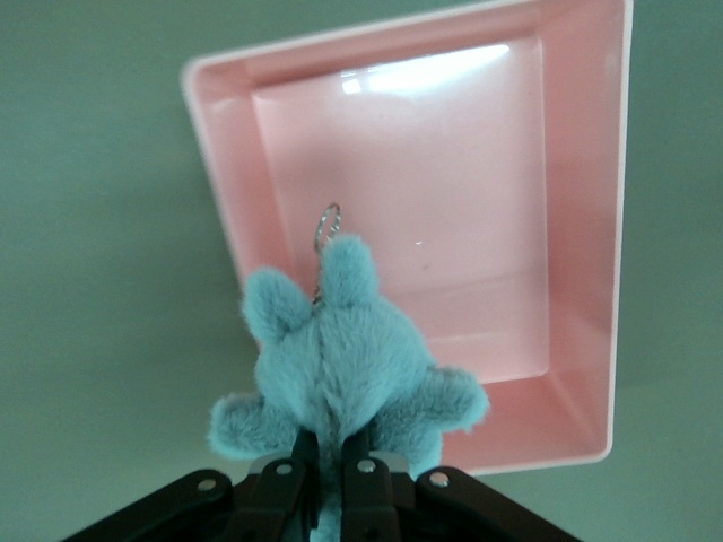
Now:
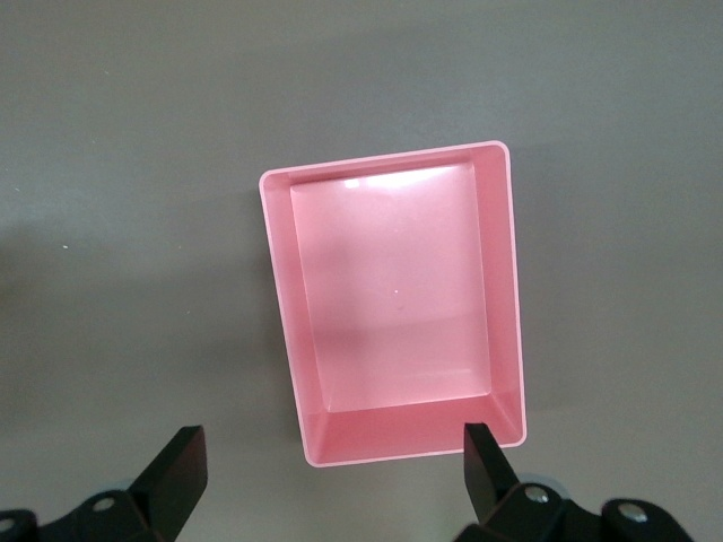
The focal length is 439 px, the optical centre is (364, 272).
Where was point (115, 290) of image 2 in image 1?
[23, 257]
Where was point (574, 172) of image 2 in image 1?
[705, 44]
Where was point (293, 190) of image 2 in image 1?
[257, 96]
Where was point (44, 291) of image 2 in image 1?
out of view
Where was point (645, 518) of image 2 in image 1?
on the gripper
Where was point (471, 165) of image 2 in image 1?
[538, 41]
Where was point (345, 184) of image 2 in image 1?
[338, 86]
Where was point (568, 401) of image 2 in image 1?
[649, 378]
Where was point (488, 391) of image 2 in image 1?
[543, 369]
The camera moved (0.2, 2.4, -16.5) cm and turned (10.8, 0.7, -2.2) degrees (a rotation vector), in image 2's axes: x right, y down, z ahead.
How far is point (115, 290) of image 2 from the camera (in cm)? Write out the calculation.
Same point in image 1: (23, 257)
Lens distortion: small
With the camera's turn undone = (23, 257) rotated by (-10.8, -0.7, 2.2) degrees = (11, 327)
Shift in x = 11 - 115 = -104 px
Pixels from centre = 11 - 364 = -353 px
Depth = (focal length × move right - pixels from centre × move ahead) / shift = (439 × 0.2 - (-353) × (-16.5)) / (-104) = (87.8 - 5824.5) / (-104) = -5736.7 / (-104) = 55.2 cm
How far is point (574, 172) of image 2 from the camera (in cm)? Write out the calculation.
Same point in image 1: (705, 44)
Lens distortion: small
With the camera's turn undone = (705, 44) rotated by (-10.8, -0.7, 2.2) degrees = (679, 154)
Shift in x = 679 - 574 = 105 px
Pixels from centre = 679 - 364 = 315 px
Depth = (focal length × move right - pixels from centre × move ahead) / shift = (439 × 0.2 - 315 × (-16.5)) / 105 = (87.8 - (-5197.5)) / 105 = 5285.3 / 105 = 50.3 cm
